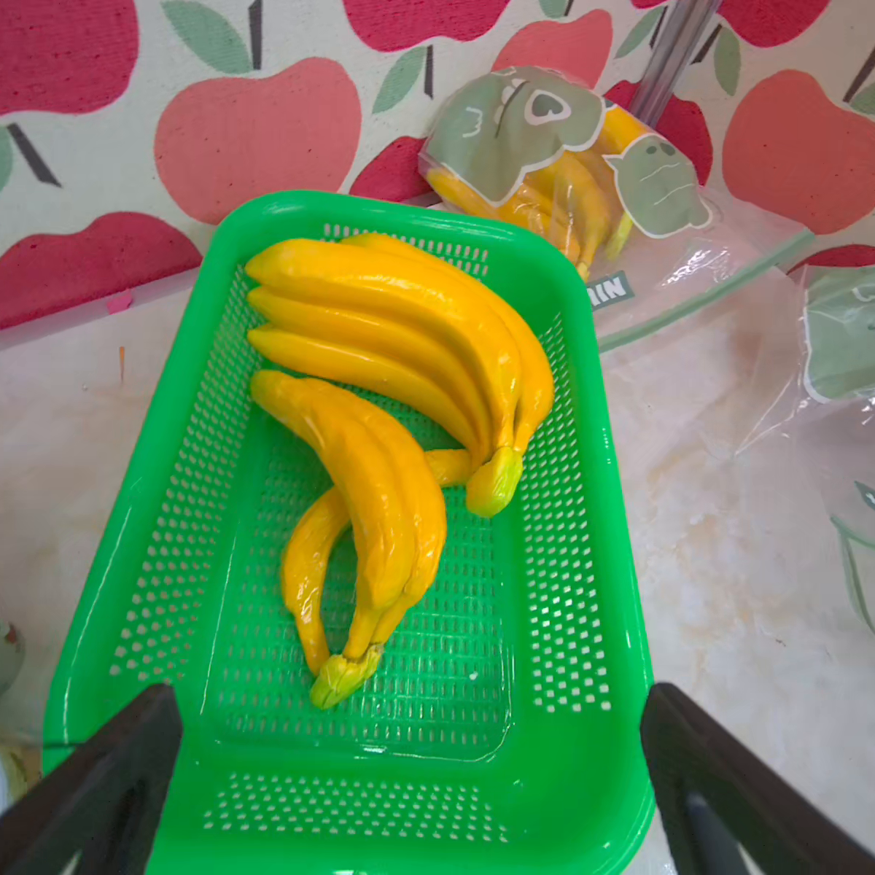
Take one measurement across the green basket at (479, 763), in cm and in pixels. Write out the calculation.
Physical size ≈ 26.3 cm
Edge pixels: (105, 533), (627, 531)
Apparent size = √((627 − 105)² + (533 − 531)²) = 522 px
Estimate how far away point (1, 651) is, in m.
0.260
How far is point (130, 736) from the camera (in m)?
0.079
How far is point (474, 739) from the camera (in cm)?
29.2
